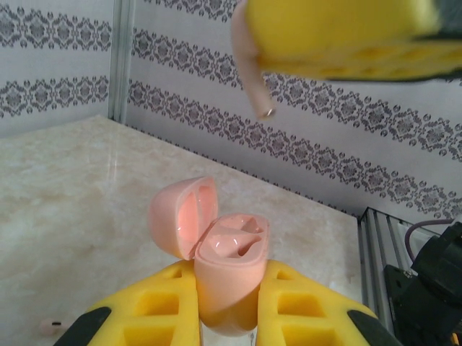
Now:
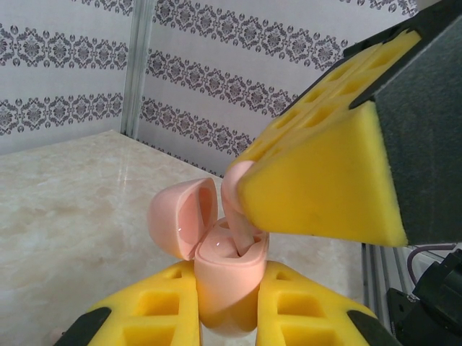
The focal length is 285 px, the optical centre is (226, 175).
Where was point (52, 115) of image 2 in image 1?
[33, 100]
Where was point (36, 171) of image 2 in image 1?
[19, 158]
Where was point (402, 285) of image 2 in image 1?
[398, 262]
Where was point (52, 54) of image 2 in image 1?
[29, 33]
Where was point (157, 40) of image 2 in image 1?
[141, 18]
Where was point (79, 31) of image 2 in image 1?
[57, 8]
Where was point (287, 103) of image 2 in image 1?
[280, 81]
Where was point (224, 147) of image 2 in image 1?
[215, 129]
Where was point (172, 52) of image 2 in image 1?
[158, 31]
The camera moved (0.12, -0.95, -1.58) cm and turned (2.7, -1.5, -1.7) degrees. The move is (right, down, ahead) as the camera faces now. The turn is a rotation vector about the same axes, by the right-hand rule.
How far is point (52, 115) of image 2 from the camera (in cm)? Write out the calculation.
Match in image 1: (33, 100)
Lens distortion: small
With the camera's turn undone = (33, 100) rotated by (-2.7, 1.5, 1.7) degrees = (48, 110)
Parallax in y = 110 - 115 = -5 px, too small to triangulate
Depth ≈ 63.6 cm
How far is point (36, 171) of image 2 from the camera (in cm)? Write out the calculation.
Match in image 1: (19, 158)
Lens distortion: small
With the camera's turn undone = (19, 158) rotated by (-2.7, 1.5, 1.7) degrees = (31, 166)
Parallax in x = 31 - 36 = -5 px, too small to triangulate
Depth ≈ 53.4 cm
